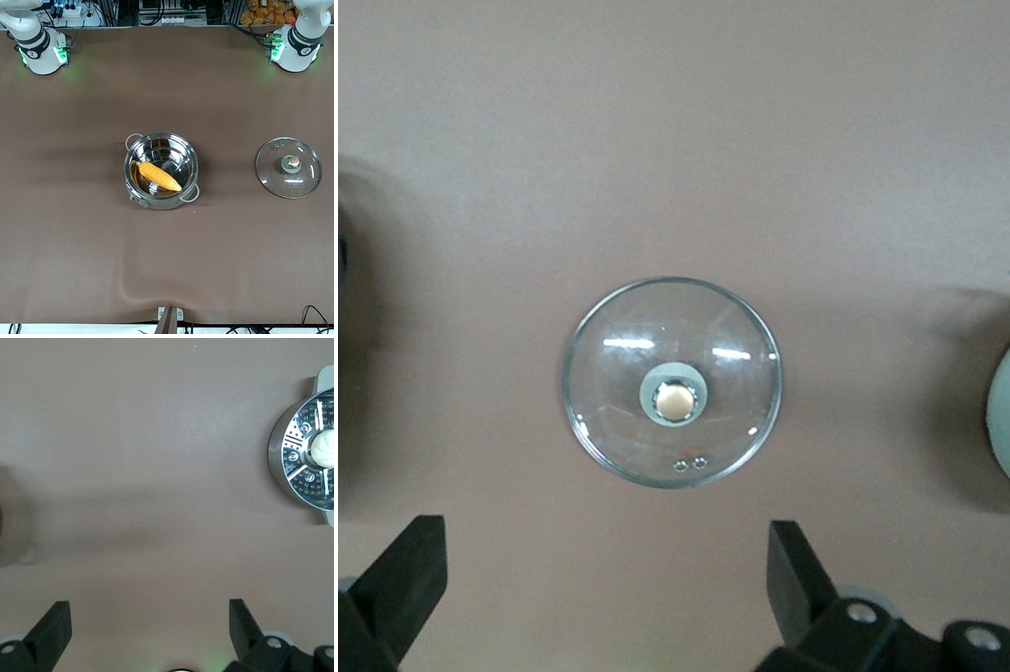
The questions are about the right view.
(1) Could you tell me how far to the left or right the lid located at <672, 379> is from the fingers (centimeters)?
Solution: Right: 4.1 centimeters
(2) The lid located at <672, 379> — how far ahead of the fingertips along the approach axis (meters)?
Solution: Around 0.404 meters
